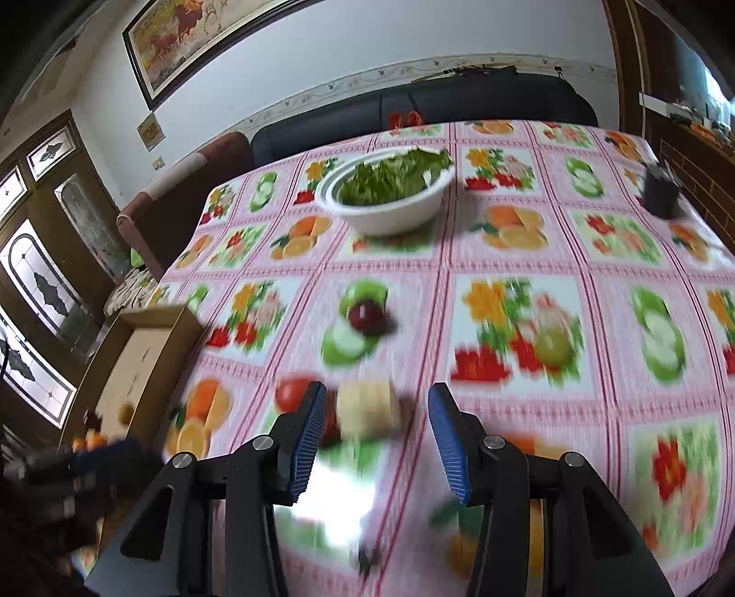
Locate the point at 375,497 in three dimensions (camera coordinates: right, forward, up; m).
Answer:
(0.001, 0.133, -0.100)

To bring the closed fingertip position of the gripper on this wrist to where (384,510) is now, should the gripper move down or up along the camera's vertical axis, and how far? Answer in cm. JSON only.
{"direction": "down", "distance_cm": 6.9}

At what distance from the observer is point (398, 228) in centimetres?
26.1

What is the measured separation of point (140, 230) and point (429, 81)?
1.524m

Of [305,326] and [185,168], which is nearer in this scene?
[305,326]

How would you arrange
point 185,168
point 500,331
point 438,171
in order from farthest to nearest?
point 185,168 → point 438,171 → point 500,331

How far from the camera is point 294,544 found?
0.393ft

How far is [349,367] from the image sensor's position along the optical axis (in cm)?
19.6

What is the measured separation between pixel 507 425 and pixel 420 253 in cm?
16.6

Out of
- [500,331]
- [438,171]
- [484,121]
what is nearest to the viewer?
[500,331]

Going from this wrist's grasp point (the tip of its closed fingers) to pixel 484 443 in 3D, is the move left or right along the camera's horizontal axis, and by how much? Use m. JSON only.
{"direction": "right", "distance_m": 0.030}

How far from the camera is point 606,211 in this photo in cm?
22.7

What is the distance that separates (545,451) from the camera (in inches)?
4.77

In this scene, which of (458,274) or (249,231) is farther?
(249,231)

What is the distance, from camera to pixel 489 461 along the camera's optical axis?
0.064 metres

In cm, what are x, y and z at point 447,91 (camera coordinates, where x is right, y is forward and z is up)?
(33.0, 95.4, 102.1)

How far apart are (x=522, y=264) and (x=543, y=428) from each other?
0.136 meters

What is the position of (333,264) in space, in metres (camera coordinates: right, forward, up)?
(-0.041, 0.276, 0.051)

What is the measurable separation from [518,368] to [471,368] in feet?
0.101

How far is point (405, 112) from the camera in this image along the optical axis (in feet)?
3.362

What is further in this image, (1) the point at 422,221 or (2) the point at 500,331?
(1) the point at 422,221

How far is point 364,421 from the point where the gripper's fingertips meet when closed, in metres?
0.026

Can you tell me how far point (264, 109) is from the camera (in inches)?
51.63

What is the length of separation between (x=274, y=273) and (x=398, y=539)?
277 mm

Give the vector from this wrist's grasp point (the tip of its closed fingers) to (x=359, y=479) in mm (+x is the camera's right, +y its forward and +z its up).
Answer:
(-10, 14, -57)

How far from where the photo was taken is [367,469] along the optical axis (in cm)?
14.5

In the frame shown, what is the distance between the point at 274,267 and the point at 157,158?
2565mm
